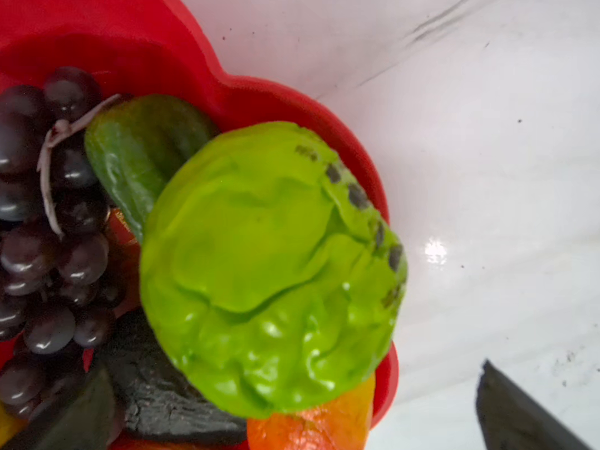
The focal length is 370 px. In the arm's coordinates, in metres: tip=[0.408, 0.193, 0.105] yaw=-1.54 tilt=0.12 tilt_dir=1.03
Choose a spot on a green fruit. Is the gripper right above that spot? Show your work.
Green fruit: pixel (276, 268)
Going straight down, the gripper lands at: (286, 390)
Offset right in the image ≈ -0.002 m
Offset up in the image ≈ 0.037 m
Image right, in the arm's axes = (cos(yaw), sin(yaw)) = (cos(-1.54), sin(-1.54)) = (0.031, -1.000)
Image up, in the arm's axes = (-sin(yaw), cos(yaw)) = (1.000, 0.031)
Move = offset right × image right + offset up × image up = -0.002 × (0.031, -1.000) + 0.037 × (1.000, 0.031) = (0.037, 0.003) m
Target = tip + move = (0.408, 0.193) + (0.037, 0.003) = (0.445, 0.196) m
Distance to move = √(0.037² + 0.003²) = 0.037 m
Lined up (within 0.02 m)? 0.037 ≥ 0.02, so no
